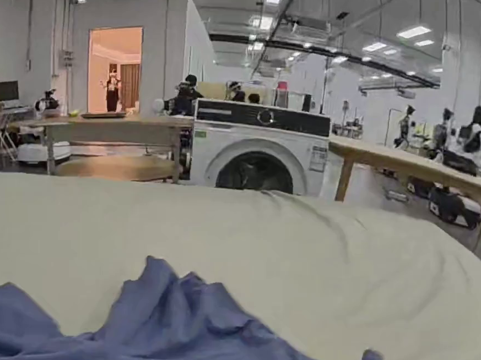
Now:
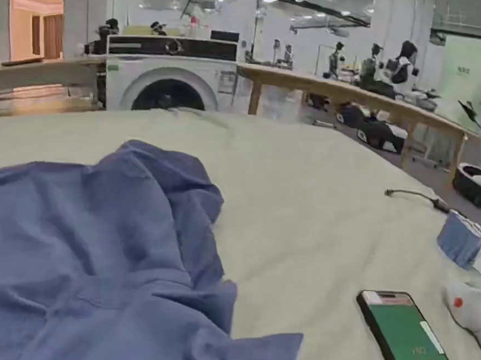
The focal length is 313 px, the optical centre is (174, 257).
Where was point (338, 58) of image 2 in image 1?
[408, 123]
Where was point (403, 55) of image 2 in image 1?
[475, 122]
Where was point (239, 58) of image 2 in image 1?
[330, 133]
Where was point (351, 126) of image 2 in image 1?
[422, 197]
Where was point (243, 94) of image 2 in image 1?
[332, 172]
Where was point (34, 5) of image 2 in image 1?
[113, 53]
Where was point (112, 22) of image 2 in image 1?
[191, 79]
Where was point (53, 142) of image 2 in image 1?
[143, 232]
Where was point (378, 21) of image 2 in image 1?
[447, 83]
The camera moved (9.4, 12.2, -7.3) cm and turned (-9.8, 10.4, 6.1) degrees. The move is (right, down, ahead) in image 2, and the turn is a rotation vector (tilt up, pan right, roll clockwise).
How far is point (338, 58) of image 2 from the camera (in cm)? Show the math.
Same point in image 1: (408, 123)
Lens distortion: too large to triangulate
Estimated depth ~ 480.7 cm
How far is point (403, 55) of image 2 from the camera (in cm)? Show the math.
Same point in image 1: (475, 122)
Lens distortion: too large to triangulate
Estimated depth ~ 271.8 cm
